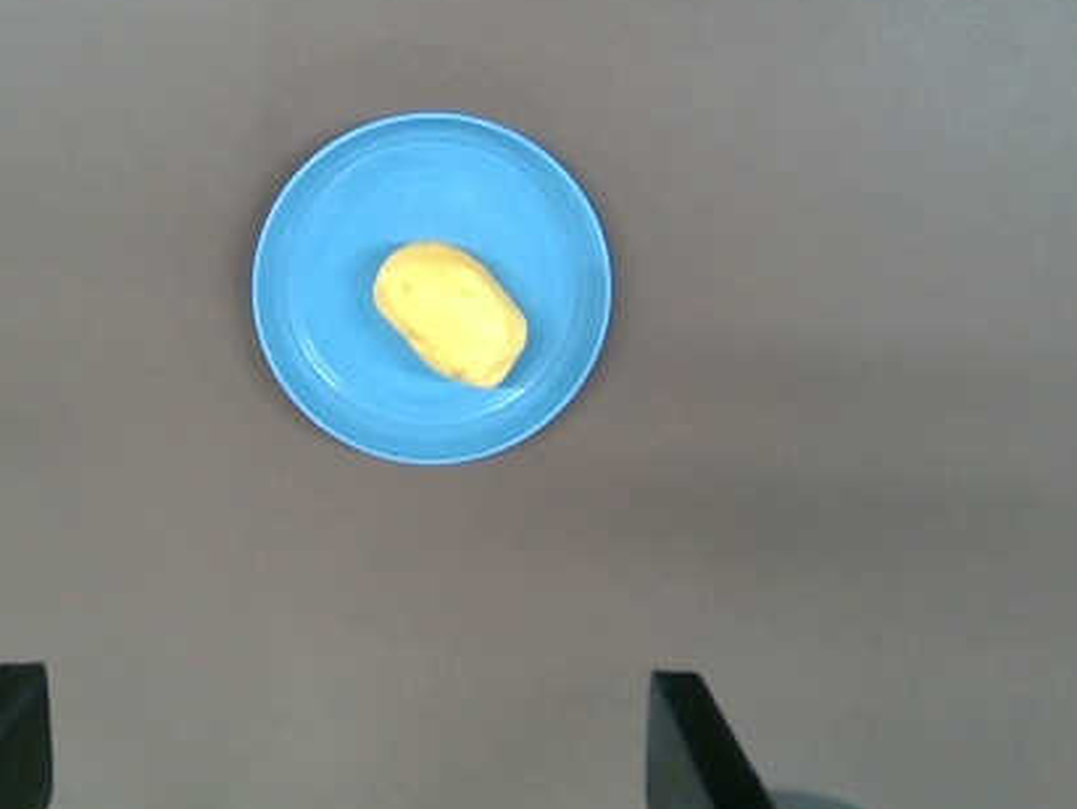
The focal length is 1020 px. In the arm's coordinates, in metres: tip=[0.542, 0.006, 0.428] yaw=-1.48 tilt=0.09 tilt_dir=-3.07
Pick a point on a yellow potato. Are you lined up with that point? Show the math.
Yellow potato: at (438, 293)
Spot straight below the gripper: (398, 284)
Offset right in the image ≈ 0.021 m
Offset up in the image ≈ -0.004 m
Image right, in the arm's axes = (cos(yaw), sin(yaw)) = (cos(-1.48), sin(-1.48)) = (0.091, -0.996)
Image up, in the arm's axes = (-sin(yaw), cos(yaw)) = (0.996, 0.091)
Move = offset right * image right + offset up * image up = 0.021 * (0.091, -0.996) + (-0.004) * (0.996, 0.091) = (-0.002, -0.021) m
Goal = tip + move = (0.542, 0.006) + (-0.002, -0.021) = (0.540, -0.015) m
Distance to move = sqrt((-0.002)^2 + (-0.021)^2) = 0.021 m
Lined up (within 0.02 m)? 0.021 >= 0.02, so no
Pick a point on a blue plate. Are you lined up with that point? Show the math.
Blue plate: at (456, 180)
Spot straight below the gripper: (398, 284)
Offset right in the image ≈ 0.032 m
Offset up in the image ≈ 0.052 m
Image right, in the arm's axes = (cos(yaw), sin(yaw)) = (cos(-1.48), sin(-1.48)) = (0.091, -0.996)
Image up, in the arm's axes = (-sin(yaw), cos(yaw)) = (0.996, 0.091)
Move = offset right * image right + offset up * image up = 0.032 * (0.091, -0.996) + 0.052 * (0.996, 0.091) = (0.055, -0.027) m
Goal = tip + move = (0.542, 0.006) + (0.055, -0.027) = (0.597, -0.021) m
Distance to move = sqrt(0.055^2 + (-0.027)^2) = 0.061 m
Lined up (within 0.02 m)? 0.061 >= 0.02, so no
